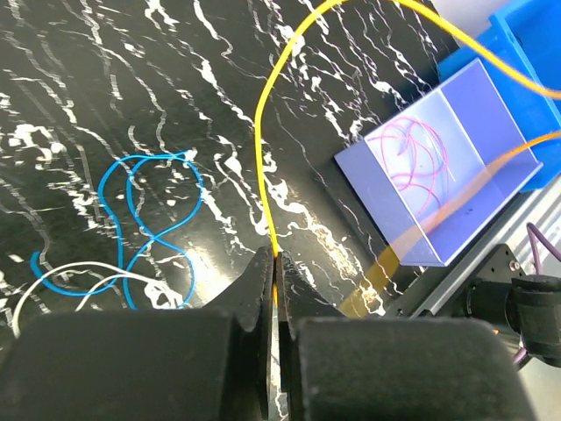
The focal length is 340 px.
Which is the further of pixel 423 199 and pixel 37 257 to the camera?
pixel 423 199

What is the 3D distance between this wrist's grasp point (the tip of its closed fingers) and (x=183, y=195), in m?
0.24

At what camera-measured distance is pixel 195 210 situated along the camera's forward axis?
0.36 meters

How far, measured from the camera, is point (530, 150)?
1.481ft

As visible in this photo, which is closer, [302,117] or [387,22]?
[302,117]

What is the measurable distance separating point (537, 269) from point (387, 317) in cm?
25.7

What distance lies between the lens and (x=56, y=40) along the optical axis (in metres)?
0.34

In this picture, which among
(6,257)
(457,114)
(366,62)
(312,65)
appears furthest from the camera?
(457,114)

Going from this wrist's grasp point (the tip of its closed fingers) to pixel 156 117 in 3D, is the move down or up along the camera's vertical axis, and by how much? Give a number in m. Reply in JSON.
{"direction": "up", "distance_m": 0.122}

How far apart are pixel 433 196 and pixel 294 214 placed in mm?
208

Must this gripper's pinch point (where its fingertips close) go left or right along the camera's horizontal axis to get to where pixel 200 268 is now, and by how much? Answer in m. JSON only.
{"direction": "left", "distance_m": 0.083}

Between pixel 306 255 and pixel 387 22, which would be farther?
pixel 387 22

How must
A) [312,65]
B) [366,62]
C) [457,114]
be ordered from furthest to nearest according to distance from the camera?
[457,114], [366,62], [312,65]

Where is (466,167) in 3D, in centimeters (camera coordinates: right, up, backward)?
(27.3, 6.9, -50.1)

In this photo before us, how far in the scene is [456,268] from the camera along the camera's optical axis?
48.8 cm

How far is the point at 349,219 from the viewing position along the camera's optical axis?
16.71 inches

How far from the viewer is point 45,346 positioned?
0.102ft

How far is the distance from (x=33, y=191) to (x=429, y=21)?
0.57 metres

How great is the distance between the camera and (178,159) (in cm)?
36.3

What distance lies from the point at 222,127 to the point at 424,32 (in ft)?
1.18

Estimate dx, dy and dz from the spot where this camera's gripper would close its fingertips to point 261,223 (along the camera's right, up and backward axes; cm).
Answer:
(-2.1, 0.9, -23.5)

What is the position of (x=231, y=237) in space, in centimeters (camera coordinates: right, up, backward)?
(-5.4, -2.5, -37.1)

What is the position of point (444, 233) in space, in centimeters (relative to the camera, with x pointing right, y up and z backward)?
(20.8, -2.6, -43.4)

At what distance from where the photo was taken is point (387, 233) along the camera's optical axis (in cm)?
42.6

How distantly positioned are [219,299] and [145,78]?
0.34 meters

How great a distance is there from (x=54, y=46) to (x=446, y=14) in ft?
1.80

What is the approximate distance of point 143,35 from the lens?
368 mm
